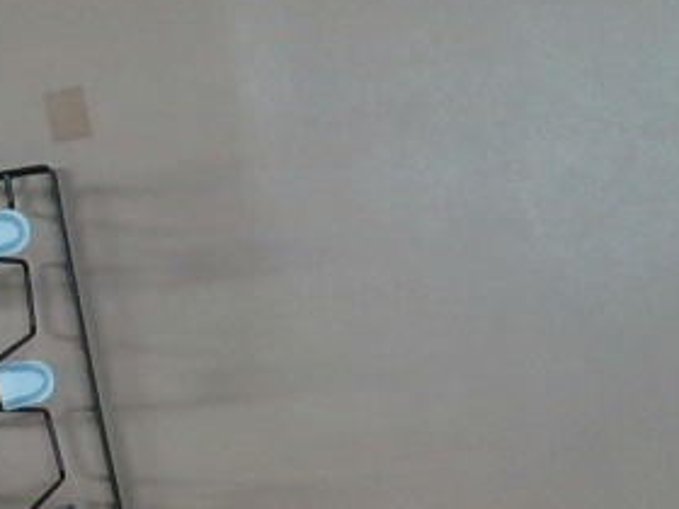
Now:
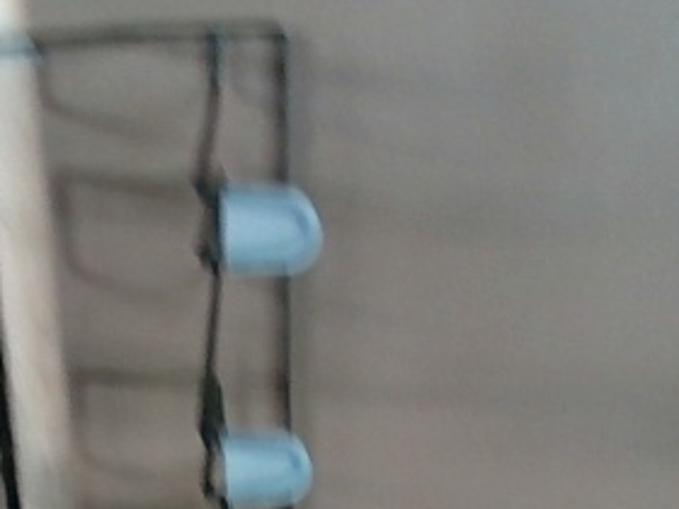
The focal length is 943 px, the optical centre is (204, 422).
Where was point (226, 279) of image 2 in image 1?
[41, 336]
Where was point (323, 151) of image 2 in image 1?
[92, 241]
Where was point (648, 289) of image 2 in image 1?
[331, 299]
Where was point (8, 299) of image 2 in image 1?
out of view
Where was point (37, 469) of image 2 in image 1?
out of view
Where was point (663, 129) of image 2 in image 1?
[308, 193]
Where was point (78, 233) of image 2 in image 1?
out of view
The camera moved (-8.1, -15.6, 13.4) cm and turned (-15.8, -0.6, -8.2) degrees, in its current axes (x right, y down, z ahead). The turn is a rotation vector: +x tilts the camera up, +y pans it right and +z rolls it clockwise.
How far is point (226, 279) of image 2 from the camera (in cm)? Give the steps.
Match in image 1: (41, 336)
Lens distortion: small
Corrected for the turn = (41, 336) rotated by (15.8, 0.6, 8.2) degrees = (75, 37)
Parallax in y = 37 − 279 = -242 px
Pixels from centre = 37 − 422 = -385 px
Depth = (focal length × move down − pixels from centre × move ahead) / parallax = (943 × (-15.6) − (-385) × 13.4) / (-242) = (-14710.8 − (-5159)) / (-242) = -9551.8 / (-242) = 39.5 cm
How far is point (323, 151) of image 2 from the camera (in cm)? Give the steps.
Match in image 1: (92, 241)
Lens distortion: small
Corrected for the turn = (92, 241) rotated by (15.8, 0.6, 8.2) degrees = (141, -66)
Parallax in y = -66 − 151 = -217 px
Pixels from centre = -66 − 422 = -488 px
Depth = (focal length × move down − pixels from centre × move ahead) / parallax = (943 × (-15.6) − (-488) × 13.4) / (-217) = (-14710.8 − (-6539.2)) / (-217) = -8171.6 / (-217) = 37.7 cm
